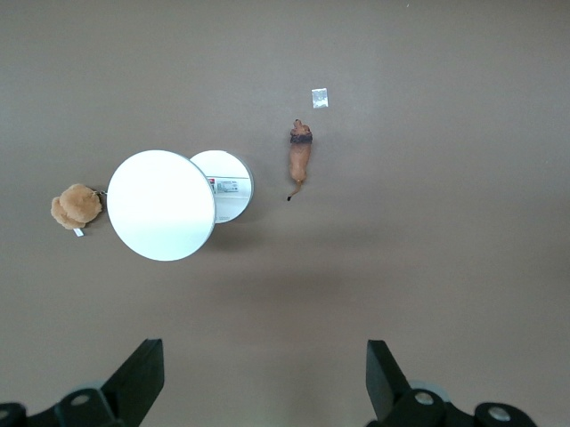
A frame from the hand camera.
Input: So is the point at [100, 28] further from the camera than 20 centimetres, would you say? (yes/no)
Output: yes
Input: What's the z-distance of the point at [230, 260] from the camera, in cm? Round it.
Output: 61
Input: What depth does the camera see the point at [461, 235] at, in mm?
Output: 593
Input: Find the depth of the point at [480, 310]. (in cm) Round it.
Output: 62
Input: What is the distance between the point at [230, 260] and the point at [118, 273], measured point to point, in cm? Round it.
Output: 20
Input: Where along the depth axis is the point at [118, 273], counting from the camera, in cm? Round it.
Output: 61
